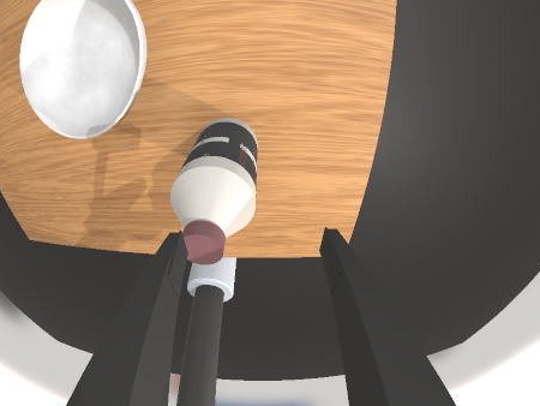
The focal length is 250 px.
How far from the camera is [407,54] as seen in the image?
711mm

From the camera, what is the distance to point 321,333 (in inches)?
83.01

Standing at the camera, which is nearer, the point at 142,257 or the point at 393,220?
the point at 393,220

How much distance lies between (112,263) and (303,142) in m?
1.67

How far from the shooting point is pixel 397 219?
121.5cm

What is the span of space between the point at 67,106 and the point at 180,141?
0.15 m

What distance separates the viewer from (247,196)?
18.2 centimetres

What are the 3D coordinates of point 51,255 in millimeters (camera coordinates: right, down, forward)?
(-1761, 432, 1397)

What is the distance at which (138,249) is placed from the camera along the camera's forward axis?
39.0 centimetres

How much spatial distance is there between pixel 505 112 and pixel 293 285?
1.65 m

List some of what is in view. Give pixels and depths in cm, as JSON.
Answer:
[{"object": "bottle", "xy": [216, 187], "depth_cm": 16.7}, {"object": "bowl", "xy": [83, 57], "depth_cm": 19.0}]

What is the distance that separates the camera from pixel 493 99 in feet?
2.54

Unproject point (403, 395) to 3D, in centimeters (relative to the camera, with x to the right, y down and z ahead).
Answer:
(4.0, 5.6, 4.9)

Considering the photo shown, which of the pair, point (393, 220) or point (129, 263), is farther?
point (129, 263)

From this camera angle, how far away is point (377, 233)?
4.182ft

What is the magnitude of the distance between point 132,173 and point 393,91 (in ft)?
3.04

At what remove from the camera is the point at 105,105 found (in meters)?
0.22
